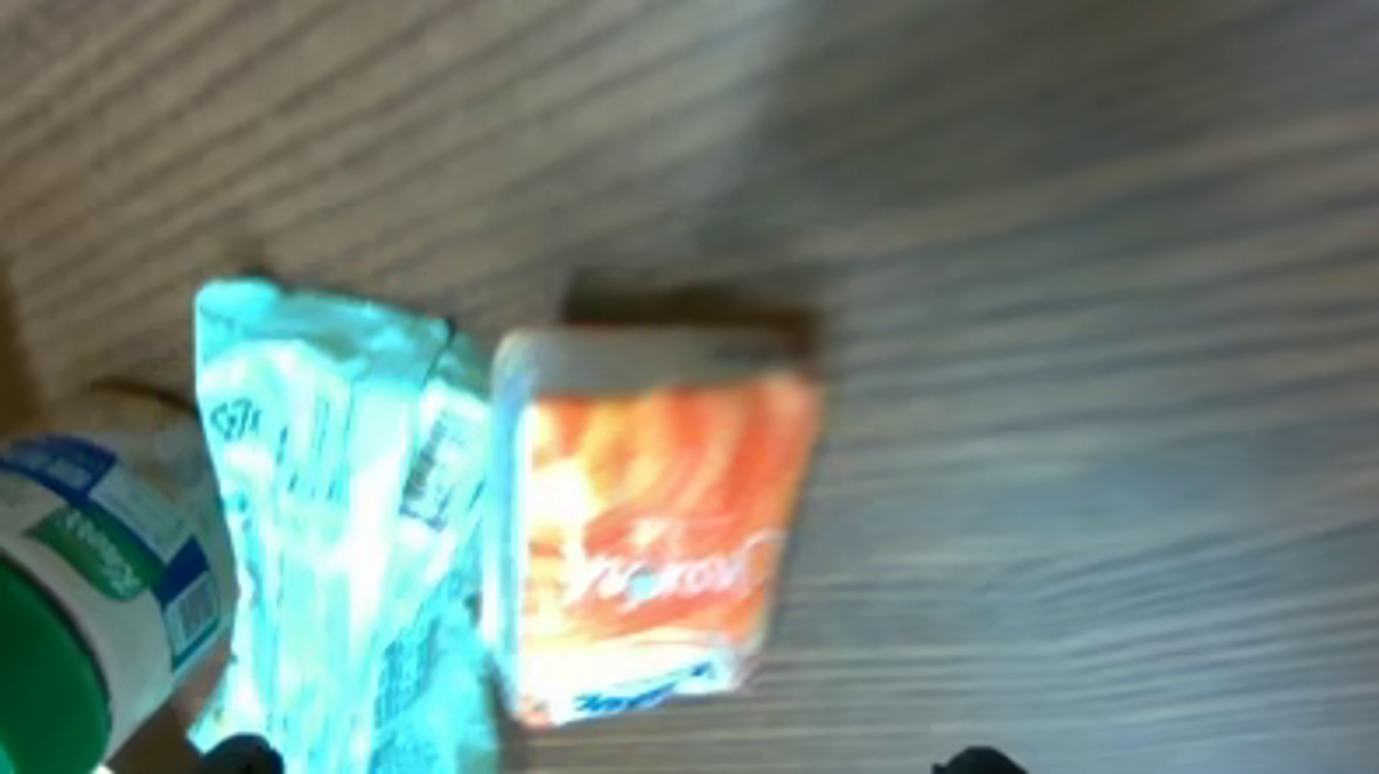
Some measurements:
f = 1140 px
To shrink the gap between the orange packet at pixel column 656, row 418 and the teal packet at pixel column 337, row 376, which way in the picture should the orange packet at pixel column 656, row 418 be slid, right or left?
left

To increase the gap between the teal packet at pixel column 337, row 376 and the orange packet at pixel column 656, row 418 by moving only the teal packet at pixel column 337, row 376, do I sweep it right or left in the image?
left

